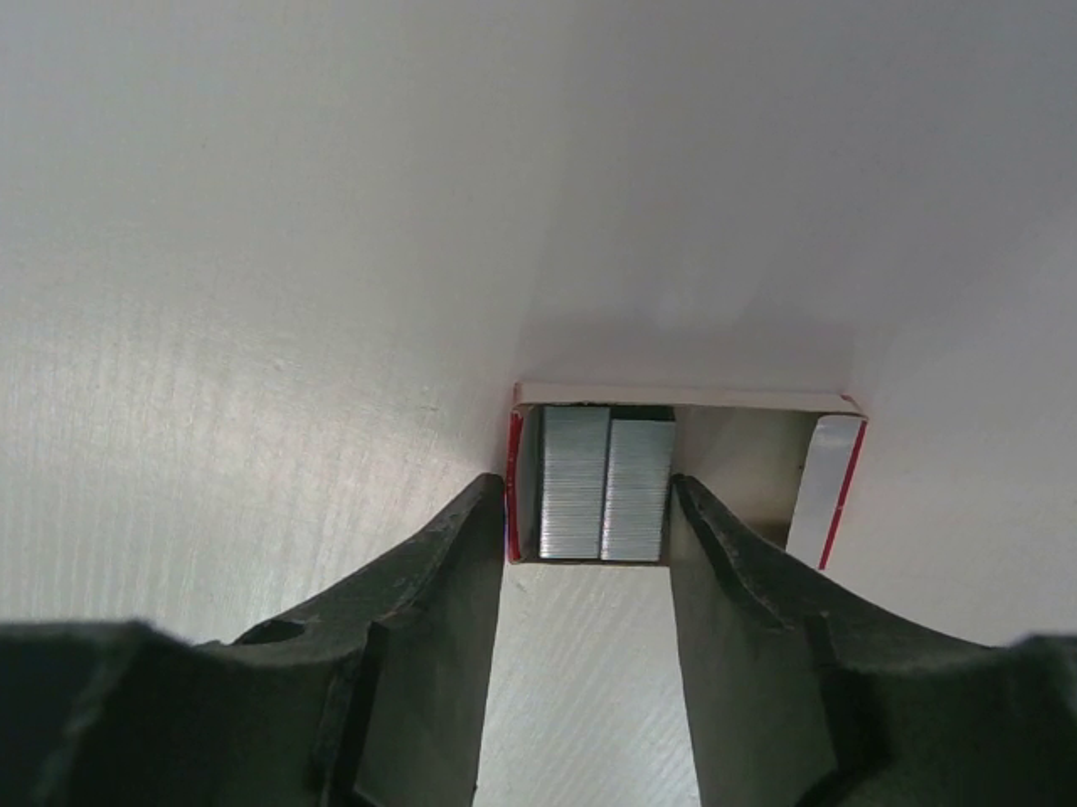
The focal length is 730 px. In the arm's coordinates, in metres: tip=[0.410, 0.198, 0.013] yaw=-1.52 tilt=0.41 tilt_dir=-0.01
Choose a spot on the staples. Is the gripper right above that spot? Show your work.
Staples: pixel (636, 490)
Spot straight below the gripper: (584, 487)
Error right in the picture ≈ 0.010 m
Error up in the picture ≈ 0.003 m
Picture right, in the arm's axes = (cos(yaw), sin(yaw)) = (cos(-1.52), sin(-1.52)) = (0.051, -0.999)
Picture up, in the arm's axes = (-sin(yaw), cos(yaw)) = (0.999, 0.051)
Move = error right · picture right + error up · picture up = 0.010 · (0.051, -0.999) + 0.003 · (0.999, 0.051) = (0.004, -0.010) m
Goal = tip + move = (0.410, 0.198) + (0.004, -0.010) = (0.414, 0.188) m
Length of the move = √(0.004² + (-0.010)²) = 0.011 m
Lined up (within 0.02 m)? 0.011 < 0.02, so yes
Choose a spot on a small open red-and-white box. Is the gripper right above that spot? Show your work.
Small open red-and-white box: pixel (817, 471)
Spot straight below the gripper: (584, 487)
Error right in the picture ≈ 0.046 m
Error up in the picture ≈ 0.006 m
Picture right, in the arm's axes = (cos(yaw), sin(yaw)) = (cos(-1.52), sin(-1.52)) = (0.051, -0.999)
Picture up, in the arm's axes = (-sin(yaw), cos(yaw)) = (0.999, 0.051)
Move = error right · picture right + error up · picture up = 0.046 · (0.051, -0.999) + 0.006 · (0.999, 0.051) = (0.008, -0.046) m
Goal = tip + move = (0.410, 0.198) + (0.008, -0.046) = (0.418, 0.152) m
Length of the move = √(0.008² + (-0.046)²) = 0.047 m
Lined up (within 0.02 m)? 0.047 ≥ 0.02, so no
